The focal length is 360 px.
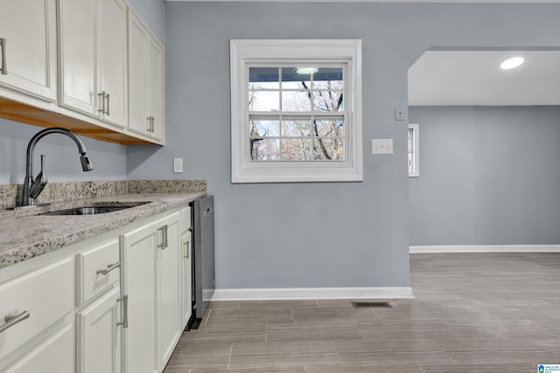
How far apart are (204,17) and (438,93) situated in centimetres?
304

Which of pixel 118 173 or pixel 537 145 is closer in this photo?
pixel 118 173

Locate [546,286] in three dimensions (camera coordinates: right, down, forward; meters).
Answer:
(2.37, 0.89, 3.18)

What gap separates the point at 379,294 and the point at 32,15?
276cm

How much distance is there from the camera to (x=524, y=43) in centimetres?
293

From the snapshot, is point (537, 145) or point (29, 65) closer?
point (29, 65)

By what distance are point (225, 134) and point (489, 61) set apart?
312 cm

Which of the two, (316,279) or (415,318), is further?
(316,279)

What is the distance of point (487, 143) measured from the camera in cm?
473

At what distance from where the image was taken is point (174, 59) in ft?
9.44

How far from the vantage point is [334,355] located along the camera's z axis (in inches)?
77.4

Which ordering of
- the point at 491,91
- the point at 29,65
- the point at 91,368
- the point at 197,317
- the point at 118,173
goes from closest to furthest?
the point at 91,368, the point at 29,65, the point at 197,317, the point at 118,173, the point at 491,91

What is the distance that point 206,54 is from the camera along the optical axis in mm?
2887

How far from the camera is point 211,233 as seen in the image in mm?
2721

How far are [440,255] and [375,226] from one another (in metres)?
2.09

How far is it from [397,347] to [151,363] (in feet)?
4.39

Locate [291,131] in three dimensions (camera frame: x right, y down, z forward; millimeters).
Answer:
(100, -466, 3027)

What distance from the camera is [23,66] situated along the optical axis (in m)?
1.21

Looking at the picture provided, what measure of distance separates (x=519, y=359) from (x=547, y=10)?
2727 millimetres

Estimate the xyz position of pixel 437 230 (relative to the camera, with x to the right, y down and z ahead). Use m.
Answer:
(2.08, 0.58, 4.74)

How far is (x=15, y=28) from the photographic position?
1166 mm

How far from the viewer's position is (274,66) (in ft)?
9.77

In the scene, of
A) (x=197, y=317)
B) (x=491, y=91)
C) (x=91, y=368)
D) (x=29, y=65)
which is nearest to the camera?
(x=91, y=368)
